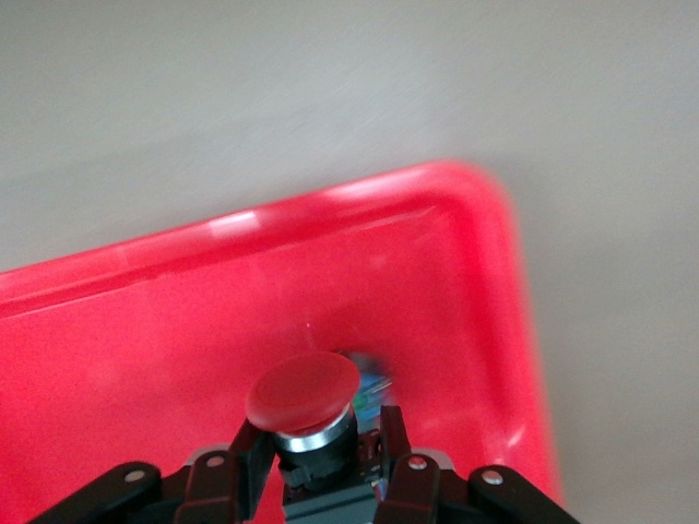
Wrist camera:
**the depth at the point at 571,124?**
I'd say 22.4 centimetres.

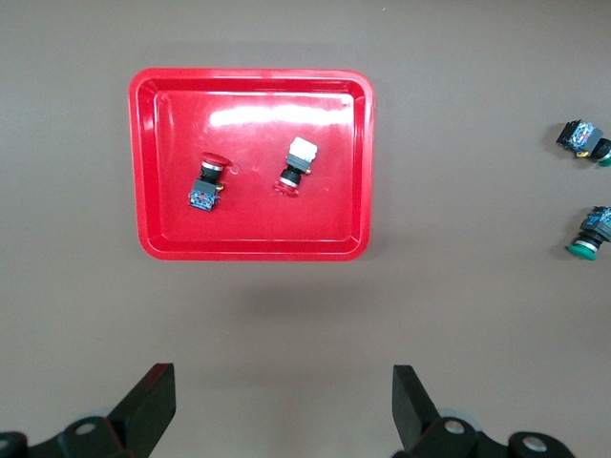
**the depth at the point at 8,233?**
I'd say 54.9 centimetres.

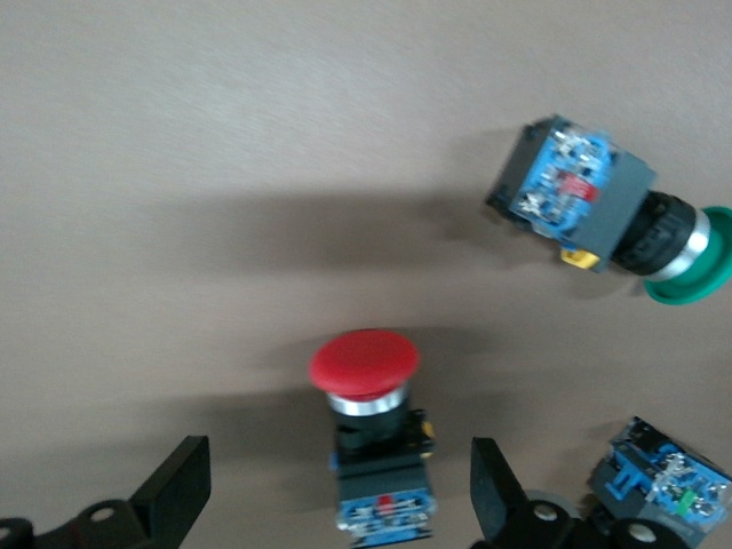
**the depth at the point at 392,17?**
I'd say 14.9 centimetres.

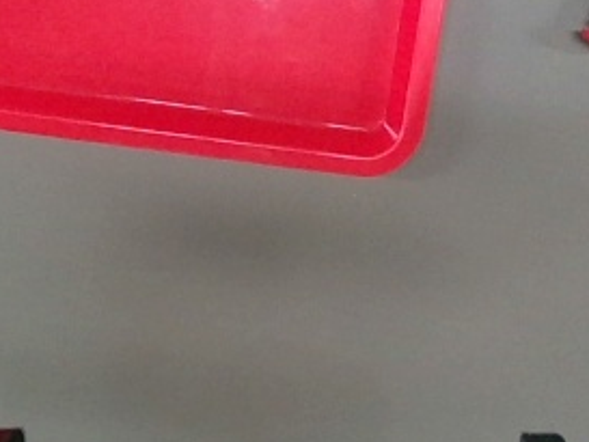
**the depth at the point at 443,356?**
I'd say 61.0 centimetres.

